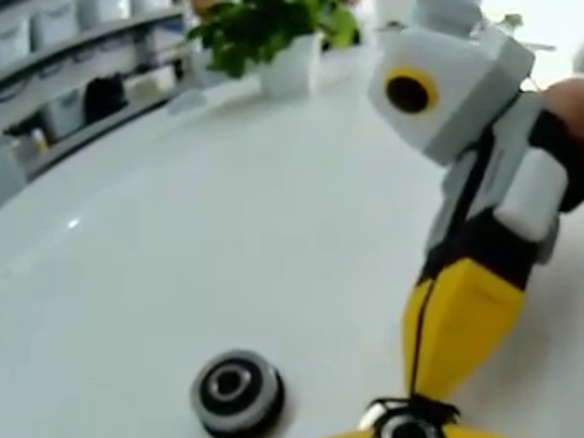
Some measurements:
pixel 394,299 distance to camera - 19.5 cm.
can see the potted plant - Yes.
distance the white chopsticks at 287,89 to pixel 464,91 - No white chopsticks in this image.
